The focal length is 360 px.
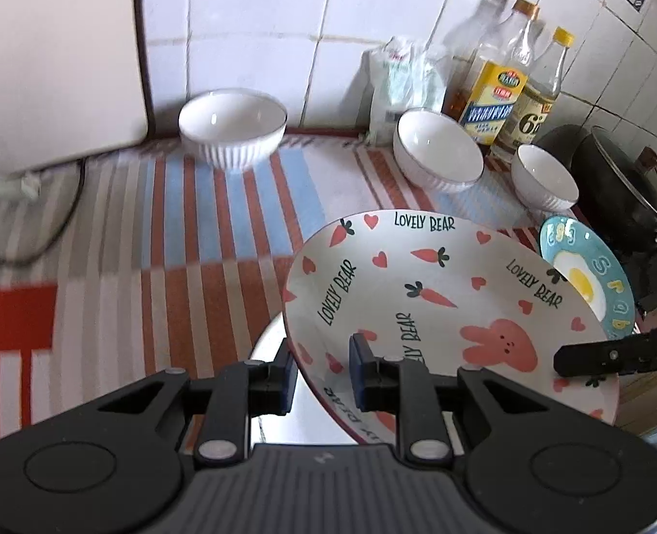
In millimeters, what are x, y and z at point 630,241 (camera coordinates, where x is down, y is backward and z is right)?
(-44, -476, 541)

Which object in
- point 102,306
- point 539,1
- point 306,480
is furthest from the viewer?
point 539,1

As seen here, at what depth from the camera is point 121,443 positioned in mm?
56

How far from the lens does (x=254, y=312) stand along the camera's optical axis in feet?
1.027

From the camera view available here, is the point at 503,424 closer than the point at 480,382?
Yes

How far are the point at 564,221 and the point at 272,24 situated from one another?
1.517 feet

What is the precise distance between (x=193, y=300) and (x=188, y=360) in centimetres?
5.6

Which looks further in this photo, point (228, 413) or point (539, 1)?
point (539, 1)

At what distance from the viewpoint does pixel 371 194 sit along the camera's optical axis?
0.421 meters

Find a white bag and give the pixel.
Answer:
(398, 88)

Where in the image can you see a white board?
[32, 59]

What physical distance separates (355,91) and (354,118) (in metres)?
0.046

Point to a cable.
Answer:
[18, 262]

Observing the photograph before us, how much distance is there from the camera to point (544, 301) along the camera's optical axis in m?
0.215

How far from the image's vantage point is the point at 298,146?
0.439 m

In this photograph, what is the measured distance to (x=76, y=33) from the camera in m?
0.227

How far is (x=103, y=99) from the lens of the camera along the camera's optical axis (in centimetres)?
30.5

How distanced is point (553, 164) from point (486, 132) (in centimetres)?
13.4

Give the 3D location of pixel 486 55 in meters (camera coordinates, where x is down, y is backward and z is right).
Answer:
(-0.287, -0.396, 0.217)

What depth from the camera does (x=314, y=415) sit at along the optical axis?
0.838ft

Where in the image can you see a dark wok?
(628, 195)
